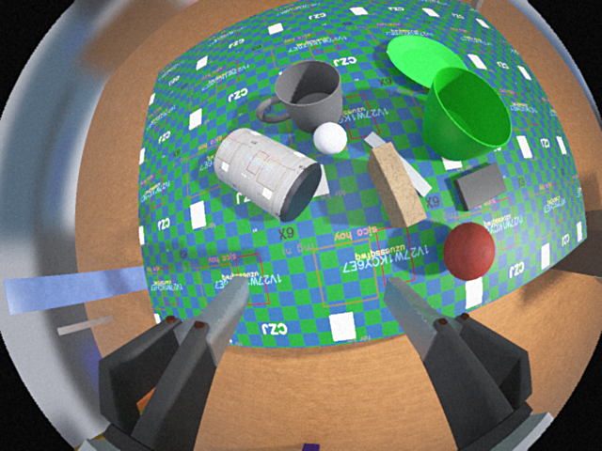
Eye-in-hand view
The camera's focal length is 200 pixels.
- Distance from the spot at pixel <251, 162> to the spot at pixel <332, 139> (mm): 92mm
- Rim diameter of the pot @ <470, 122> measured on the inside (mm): 105mm
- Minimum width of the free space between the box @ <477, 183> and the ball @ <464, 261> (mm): 22mm
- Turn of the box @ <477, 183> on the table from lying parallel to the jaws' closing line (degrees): 22 degrees
